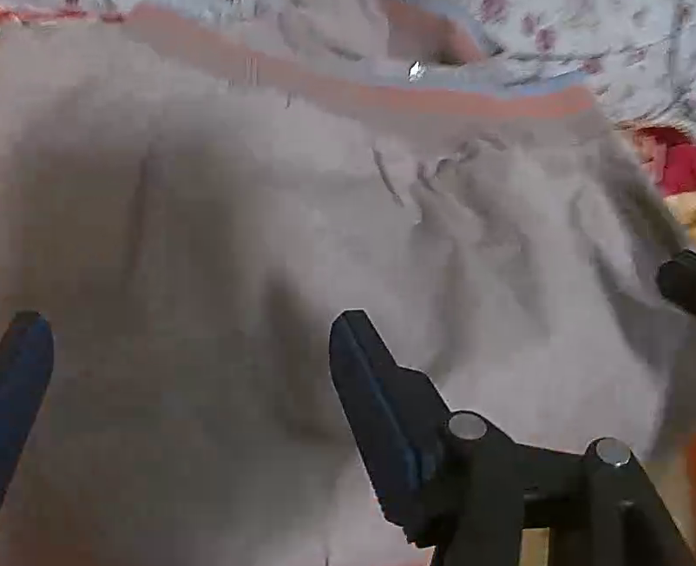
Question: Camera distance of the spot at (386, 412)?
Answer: 3.6 in.

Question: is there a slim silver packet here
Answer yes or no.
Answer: No.

